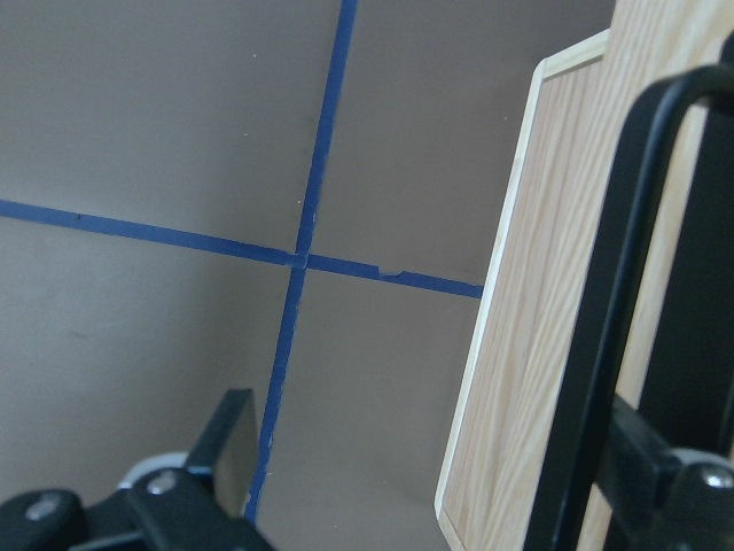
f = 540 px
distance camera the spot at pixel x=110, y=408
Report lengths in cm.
Approx. 34.6 cm.

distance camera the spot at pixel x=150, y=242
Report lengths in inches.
Approx. 13.1 in.

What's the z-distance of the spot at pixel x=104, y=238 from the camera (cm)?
Approx. 32.8 cm.

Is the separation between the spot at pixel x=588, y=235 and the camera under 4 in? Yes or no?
No.

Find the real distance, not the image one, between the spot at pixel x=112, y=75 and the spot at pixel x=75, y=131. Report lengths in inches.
Approx. 1.6 in.

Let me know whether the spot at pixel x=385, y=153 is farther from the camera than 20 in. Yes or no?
No.

